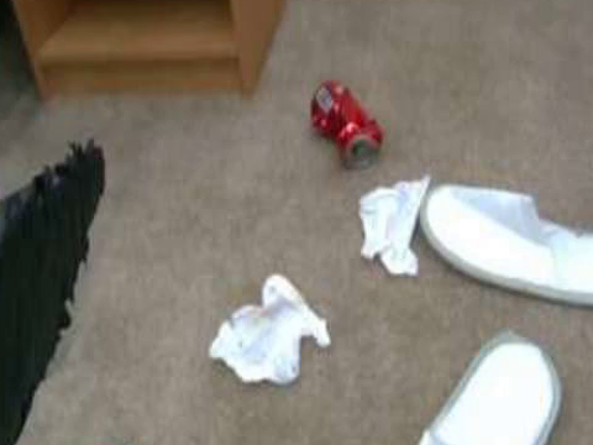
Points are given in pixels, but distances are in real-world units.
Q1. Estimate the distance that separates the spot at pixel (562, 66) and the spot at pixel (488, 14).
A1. Around 17.6 cm

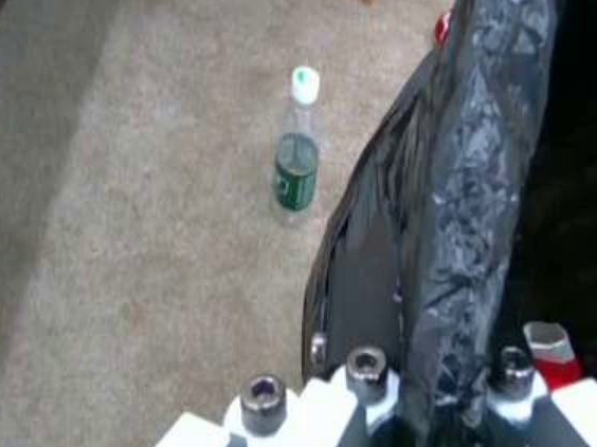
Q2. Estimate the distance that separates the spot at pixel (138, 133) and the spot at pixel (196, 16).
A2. Around 23.7 cm

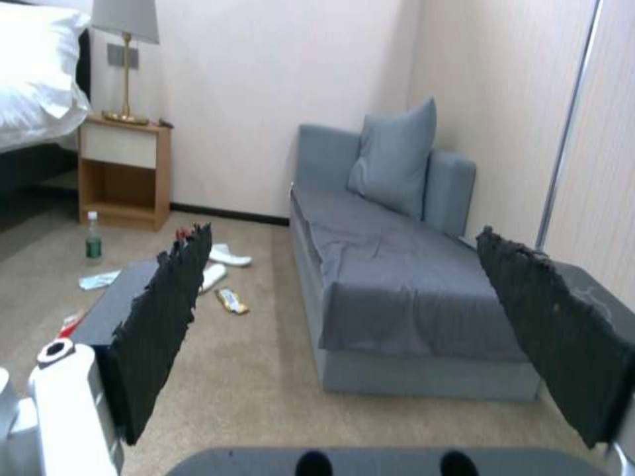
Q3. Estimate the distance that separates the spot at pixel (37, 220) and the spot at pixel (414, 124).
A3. Around 202.1 cm

